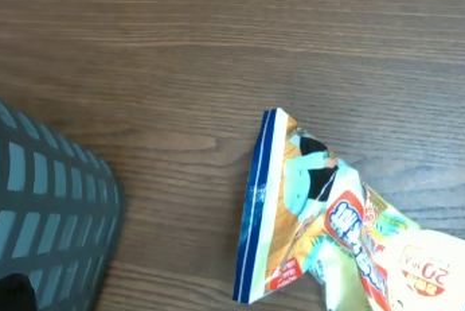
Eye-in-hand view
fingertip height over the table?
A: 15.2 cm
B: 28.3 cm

B

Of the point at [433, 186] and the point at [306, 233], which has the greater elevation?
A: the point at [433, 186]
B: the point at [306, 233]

B

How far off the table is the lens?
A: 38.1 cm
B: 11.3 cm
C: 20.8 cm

A

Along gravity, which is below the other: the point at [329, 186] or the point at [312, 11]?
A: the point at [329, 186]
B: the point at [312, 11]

B

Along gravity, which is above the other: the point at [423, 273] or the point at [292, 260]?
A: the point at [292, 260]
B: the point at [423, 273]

A

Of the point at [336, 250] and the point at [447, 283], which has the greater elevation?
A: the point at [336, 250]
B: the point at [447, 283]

A

